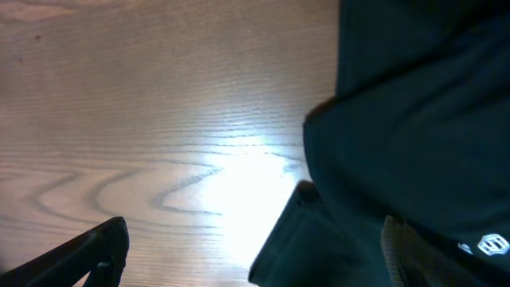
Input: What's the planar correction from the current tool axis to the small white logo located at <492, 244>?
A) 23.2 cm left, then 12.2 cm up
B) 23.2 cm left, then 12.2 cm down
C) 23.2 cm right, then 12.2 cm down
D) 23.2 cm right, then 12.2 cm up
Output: C)
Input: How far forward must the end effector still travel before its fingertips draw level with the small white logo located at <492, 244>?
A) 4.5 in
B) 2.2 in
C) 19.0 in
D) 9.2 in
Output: A)
